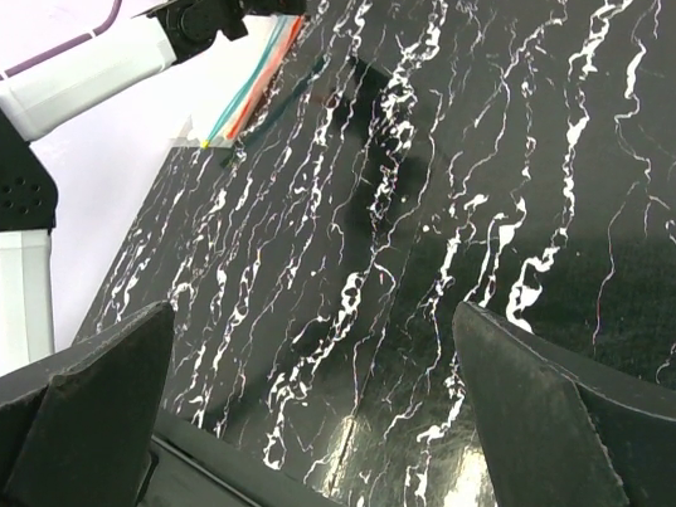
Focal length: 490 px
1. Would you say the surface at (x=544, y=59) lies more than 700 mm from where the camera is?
nope
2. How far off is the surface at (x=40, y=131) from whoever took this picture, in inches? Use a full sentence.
Measured from the camera, the surface at (x=40, y=131) is 17.4 in away.
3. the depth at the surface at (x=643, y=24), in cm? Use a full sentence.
The surface at (x=643, y=24) sits 44.2 cm from the camera.
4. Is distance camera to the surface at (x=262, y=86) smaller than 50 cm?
nope
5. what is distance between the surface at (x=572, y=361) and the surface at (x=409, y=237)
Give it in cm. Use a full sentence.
From the surface at (x=572, y=361) to the surface at (x=409, y=237) it is 39.5 cm.
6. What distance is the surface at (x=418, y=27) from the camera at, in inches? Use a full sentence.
The depth of the surface at (x=418, y=27) is 25.0 in.
